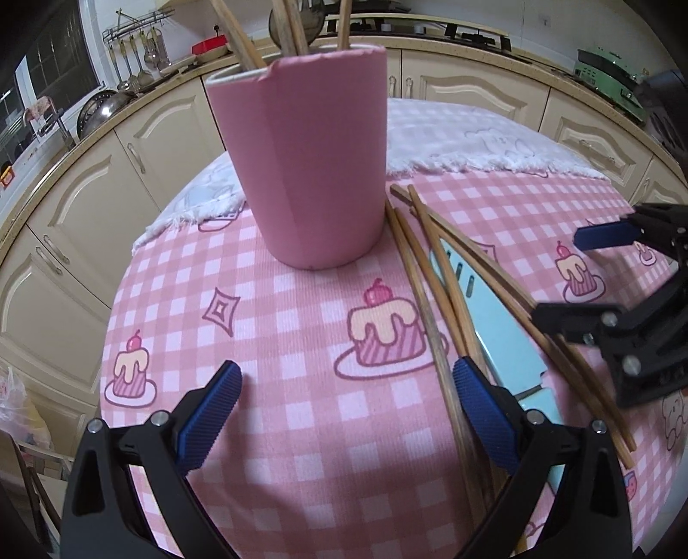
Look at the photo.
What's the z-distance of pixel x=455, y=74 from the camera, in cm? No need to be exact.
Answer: 48
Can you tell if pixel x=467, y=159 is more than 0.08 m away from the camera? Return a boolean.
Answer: true
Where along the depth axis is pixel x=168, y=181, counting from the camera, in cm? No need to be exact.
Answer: 82
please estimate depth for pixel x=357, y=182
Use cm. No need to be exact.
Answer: 11
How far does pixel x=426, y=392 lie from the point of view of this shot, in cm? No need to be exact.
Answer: 11
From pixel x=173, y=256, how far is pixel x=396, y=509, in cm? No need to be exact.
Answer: 21
